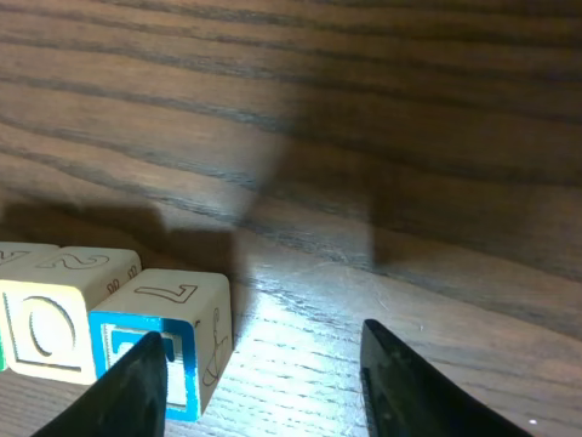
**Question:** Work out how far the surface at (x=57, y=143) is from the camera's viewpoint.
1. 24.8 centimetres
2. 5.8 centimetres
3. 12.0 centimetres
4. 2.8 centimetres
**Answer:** 3

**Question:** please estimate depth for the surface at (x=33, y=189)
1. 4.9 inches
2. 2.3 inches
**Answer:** 1

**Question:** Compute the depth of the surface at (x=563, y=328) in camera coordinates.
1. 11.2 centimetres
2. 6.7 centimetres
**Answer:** 1

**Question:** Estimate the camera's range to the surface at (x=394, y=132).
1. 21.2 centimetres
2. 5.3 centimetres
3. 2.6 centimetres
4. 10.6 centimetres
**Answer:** 4

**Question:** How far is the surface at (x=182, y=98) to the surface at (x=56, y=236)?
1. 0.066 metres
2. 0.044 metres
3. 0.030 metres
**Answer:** 1

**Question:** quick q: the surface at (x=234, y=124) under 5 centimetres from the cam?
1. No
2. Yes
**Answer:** 1

